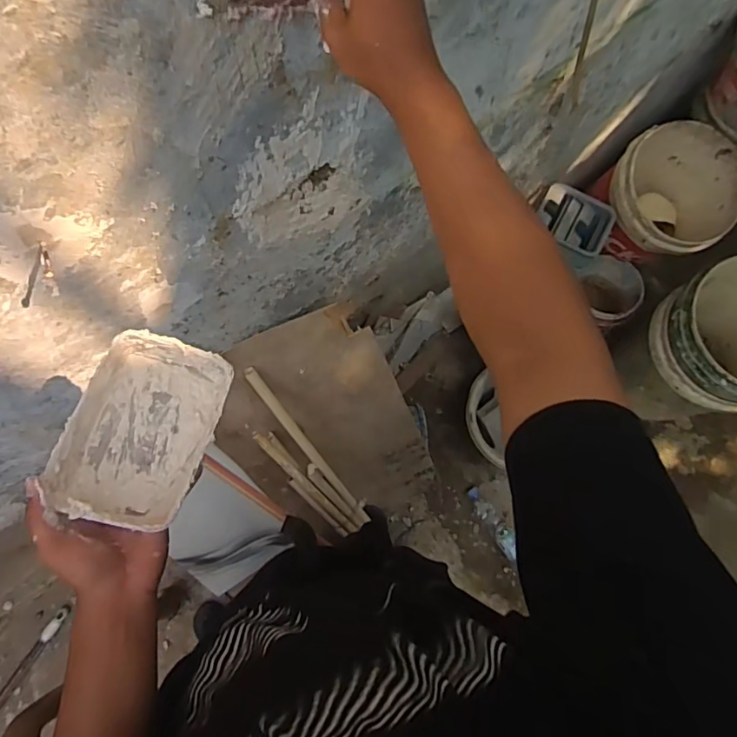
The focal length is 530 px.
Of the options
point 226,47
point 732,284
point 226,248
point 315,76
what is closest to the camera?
point 226,47

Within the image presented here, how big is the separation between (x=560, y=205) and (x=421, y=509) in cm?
90.9

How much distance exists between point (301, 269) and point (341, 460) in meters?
0.598

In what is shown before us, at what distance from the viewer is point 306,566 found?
550 millimetres

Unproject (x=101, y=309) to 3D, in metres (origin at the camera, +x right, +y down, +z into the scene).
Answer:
(-0.335, -0.073, 0.660)

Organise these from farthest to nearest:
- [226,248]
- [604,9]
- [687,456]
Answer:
[687,456] → [604,9] → [226,248]

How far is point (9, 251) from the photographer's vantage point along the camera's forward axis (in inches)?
19.59

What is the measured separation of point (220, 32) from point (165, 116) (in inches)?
3.44

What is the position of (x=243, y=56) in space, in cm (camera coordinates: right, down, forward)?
(-11.4, -28.4, 48.0)

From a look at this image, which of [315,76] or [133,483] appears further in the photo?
[315,76]

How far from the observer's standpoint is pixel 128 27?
393 mm

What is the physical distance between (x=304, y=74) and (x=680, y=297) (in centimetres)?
103.1

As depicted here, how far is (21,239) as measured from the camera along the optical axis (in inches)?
19.41

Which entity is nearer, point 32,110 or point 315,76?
point 32,110

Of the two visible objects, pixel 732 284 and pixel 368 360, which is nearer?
pixel 368 360

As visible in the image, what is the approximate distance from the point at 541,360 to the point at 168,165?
41.4cm

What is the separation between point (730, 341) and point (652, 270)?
323 millimetres

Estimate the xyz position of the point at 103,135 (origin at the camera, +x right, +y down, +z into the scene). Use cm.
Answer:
(-22.9, -20.2, 45.5)

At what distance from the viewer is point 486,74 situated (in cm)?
76.8

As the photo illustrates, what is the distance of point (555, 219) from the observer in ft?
4.423

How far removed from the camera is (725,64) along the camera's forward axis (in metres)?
1.343

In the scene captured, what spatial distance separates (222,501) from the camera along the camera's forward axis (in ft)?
4.554

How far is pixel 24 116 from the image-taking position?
400mm
